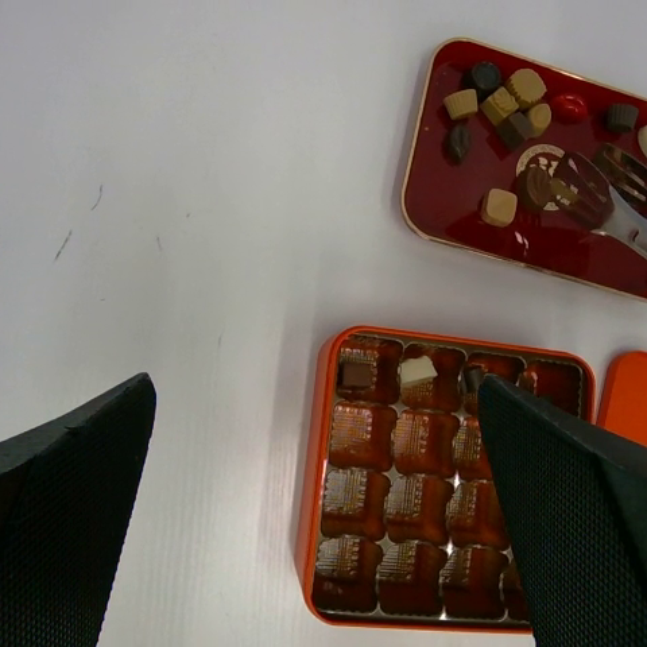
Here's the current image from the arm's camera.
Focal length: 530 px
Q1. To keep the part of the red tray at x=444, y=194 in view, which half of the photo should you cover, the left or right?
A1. Left.

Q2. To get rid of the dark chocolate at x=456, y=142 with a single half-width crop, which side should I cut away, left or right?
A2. Right.

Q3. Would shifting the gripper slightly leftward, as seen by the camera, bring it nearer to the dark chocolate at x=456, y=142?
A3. No.

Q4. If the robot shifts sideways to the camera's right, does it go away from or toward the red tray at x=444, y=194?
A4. Toward.

